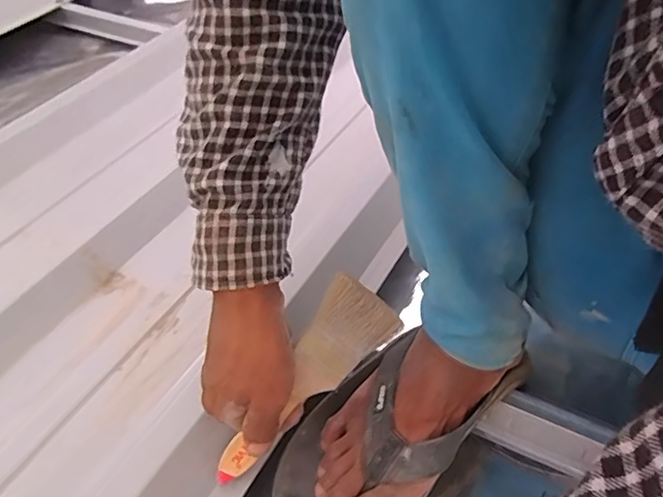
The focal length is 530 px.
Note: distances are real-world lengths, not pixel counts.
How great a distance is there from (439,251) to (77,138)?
0.574 metres

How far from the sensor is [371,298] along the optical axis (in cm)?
35.8

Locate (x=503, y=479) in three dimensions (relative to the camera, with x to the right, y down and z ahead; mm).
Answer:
(169, 225, 486)

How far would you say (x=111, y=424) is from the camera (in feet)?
1.438

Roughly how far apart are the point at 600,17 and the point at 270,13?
0.611 ft

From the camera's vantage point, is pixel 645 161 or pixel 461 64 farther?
pixel 461 64

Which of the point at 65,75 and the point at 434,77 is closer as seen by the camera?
the point at 434,77

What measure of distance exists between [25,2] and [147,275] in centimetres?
77.0

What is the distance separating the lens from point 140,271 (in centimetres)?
55.5

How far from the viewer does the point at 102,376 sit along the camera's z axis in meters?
0.471

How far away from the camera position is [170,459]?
390mm

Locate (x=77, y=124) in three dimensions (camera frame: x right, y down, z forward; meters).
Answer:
(-0.314, -0.154, 0.717)

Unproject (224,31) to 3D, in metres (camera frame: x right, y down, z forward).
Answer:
(-0.060, -0.127, 0.326)

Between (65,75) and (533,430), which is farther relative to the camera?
(65,75)

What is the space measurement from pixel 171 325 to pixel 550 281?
33.7 cm

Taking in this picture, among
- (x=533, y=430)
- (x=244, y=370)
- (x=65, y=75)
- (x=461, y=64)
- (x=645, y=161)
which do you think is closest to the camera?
(x=645, y=161)

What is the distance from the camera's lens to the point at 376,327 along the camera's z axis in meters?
0.363

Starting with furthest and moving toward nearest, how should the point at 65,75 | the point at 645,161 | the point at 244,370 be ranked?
the point at 65,75 → the point at 244,370 → the point at 645,161

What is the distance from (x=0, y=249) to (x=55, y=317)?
0.127 m

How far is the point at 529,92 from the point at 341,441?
0.291 metres

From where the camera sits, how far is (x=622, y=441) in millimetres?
156

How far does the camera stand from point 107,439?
428 millimetres

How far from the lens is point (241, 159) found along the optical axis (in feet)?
1.099
